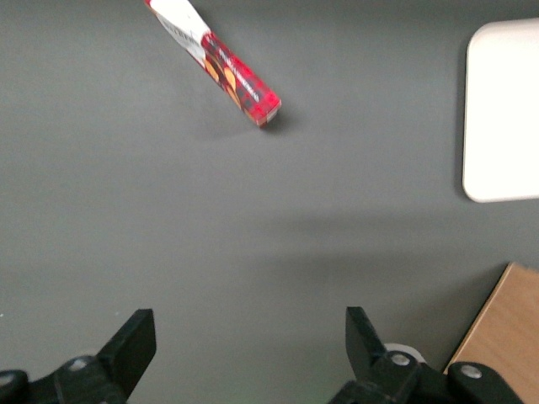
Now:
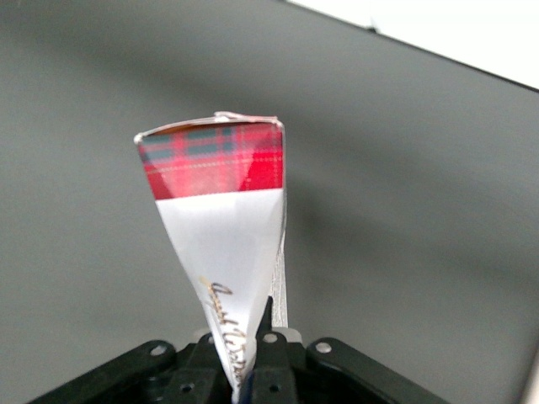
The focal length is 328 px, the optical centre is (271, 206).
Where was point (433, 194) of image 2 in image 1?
out of view
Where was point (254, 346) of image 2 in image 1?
moved
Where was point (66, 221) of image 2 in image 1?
[115, 88]
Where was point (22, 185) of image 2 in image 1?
[76, 74]
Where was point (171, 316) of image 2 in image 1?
[207, 128]
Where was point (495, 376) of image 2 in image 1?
[437, 89]
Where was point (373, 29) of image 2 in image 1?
out of view
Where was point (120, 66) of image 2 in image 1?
out of view
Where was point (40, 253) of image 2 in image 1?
[106, 117]
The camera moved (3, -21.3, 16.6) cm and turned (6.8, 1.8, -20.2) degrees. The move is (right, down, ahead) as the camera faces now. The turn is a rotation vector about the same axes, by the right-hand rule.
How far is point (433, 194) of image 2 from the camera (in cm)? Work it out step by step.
Match in image 1: out of view, so can't triangulate
Depth ≈ 34.1 cm
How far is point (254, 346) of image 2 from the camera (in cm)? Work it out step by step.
Match in image 1: it moved, so can't triangulate
Depth ≈ 10.9 cm
